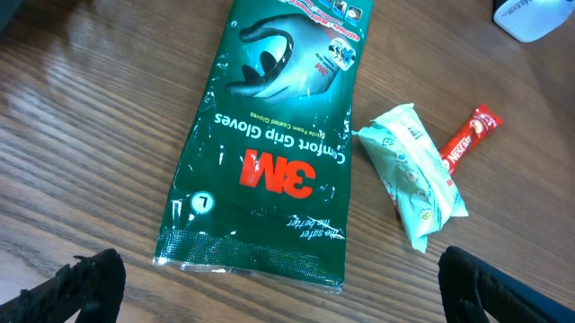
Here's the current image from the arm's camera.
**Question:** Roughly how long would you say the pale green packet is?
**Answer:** 112 mm

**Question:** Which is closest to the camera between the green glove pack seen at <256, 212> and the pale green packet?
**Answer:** the green glove pack

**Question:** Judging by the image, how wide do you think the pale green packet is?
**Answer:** 53 mm

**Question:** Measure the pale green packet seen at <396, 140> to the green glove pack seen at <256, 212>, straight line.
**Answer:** 136 mm

